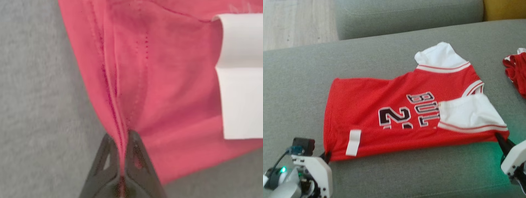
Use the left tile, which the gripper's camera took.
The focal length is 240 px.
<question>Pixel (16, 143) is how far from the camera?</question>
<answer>approx. 11.8cm</answer>
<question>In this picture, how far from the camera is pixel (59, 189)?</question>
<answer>approx. 11.3cm</answer>
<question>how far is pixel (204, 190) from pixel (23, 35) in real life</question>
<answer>approx. 13.0cm</answer>
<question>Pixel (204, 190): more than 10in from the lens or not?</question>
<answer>no</answer>
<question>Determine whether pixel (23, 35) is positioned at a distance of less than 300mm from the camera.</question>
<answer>yes</answer>
